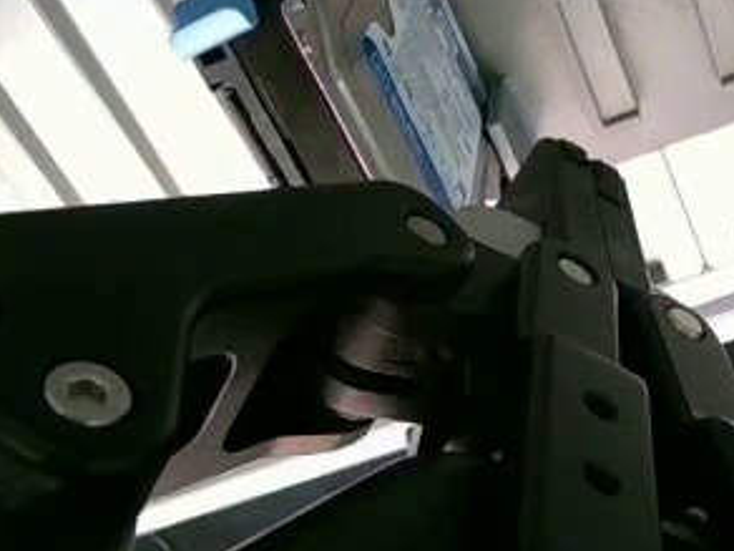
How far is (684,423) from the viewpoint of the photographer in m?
0.10

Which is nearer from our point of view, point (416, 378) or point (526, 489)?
point (526, 489)

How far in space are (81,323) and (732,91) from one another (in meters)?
0.30

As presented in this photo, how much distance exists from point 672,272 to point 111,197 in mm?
225

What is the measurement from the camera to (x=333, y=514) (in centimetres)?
8.0

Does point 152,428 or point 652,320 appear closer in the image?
point 152,428

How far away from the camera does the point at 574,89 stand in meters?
0.34

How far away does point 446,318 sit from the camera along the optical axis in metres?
0.11

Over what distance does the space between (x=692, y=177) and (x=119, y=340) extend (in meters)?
0.32

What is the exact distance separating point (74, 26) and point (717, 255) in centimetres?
25.6

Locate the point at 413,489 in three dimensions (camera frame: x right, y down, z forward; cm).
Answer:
(0.4, 1.8, 8.5)

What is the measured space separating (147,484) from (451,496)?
0.03 m

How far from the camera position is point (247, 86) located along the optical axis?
203mm

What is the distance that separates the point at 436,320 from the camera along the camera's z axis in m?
0.11

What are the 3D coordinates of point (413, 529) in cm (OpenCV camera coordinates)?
(0.4, 2.1, 8.1)

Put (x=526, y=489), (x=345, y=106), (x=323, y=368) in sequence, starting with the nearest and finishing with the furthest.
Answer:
(x=526, y=489) < (x=323, y=368) < (x=345, y=106)

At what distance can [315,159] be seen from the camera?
209mm

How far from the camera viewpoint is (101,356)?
82 mm

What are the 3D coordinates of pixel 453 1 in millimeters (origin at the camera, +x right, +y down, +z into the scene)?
(30, -93, 335)

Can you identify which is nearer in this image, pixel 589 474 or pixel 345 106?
pixel 589 474

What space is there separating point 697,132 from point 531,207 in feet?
0.74

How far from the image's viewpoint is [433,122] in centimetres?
26.3

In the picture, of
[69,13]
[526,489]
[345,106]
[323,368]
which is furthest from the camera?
[69,13]
